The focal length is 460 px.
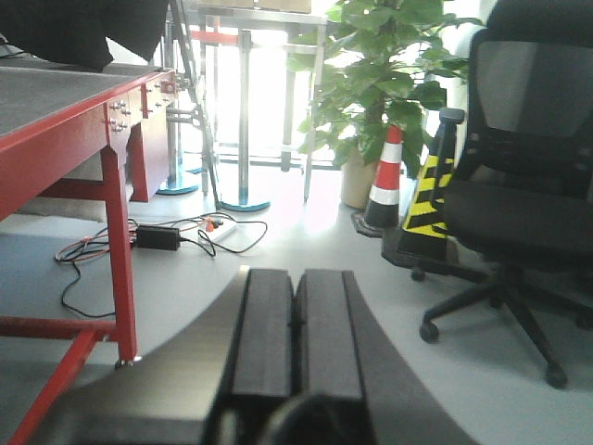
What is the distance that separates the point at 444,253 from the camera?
1.91 meters

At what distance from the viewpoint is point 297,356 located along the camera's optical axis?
87 mm

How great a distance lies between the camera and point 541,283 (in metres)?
1.87

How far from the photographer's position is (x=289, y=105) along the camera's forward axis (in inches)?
109.62

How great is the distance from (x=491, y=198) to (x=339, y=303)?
148.0cm

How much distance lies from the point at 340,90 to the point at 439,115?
0.84 metres

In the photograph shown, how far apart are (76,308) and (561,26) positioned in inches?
70.33

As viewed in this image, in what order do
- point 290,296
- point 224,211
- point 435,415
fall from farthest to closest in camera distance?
point 224,211
point 290,296
point 435,415

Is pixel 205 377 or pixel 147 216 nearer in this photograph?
pixel 205 377

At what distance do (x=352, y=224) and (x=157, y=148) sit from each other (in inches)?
45.72

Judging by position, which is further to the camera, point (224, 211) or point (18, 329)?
point (224, 211)

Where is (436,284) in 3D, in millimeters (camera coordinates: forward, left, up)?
(1829, -577, -320)

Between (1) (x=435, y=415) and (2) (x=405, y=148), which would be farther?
(2) (x=405, y=148)

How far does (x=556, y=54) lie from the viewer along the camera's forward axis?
4.945ft

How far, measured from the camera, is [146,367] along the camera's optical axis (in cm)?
7.5

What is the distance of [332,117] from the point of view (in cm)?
222.0

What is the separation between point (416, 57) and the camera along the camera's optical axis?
2.21 metres

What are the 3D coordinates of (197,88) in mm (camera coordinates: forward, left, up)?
(1669, 318, 401)

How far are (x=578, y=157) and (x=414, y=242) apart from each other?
66.3 cm

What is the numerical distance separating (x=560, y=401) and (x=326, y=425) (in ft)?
4.96

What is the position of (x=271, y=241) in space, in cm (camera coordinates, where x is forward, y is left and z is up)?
(208.8, 7.0, -17.8)

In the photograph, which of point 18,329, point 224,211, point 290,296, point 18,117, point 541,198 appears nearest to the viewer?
point 290,296

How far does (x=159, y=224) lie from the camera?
2.17 metres
